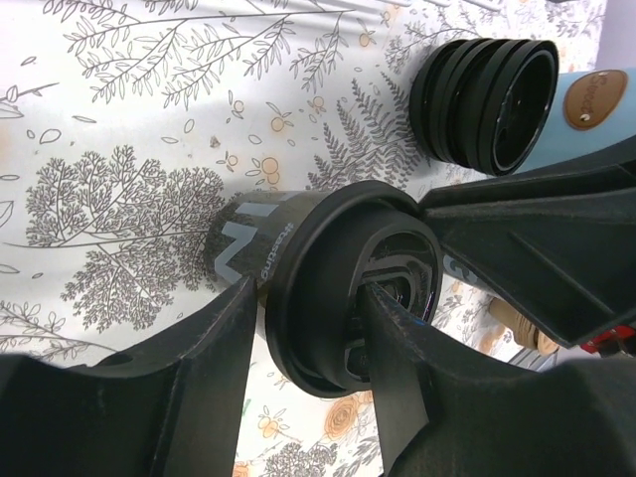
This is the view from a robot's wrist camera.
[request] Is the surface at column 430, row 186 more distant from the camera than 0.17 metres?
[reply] yes
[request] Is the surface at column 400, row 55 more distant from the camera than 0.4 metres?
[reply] no
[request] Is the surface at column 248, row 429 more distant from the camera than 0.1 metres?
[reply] yes
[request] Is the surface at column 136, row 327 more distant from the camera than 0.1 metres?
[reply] yes
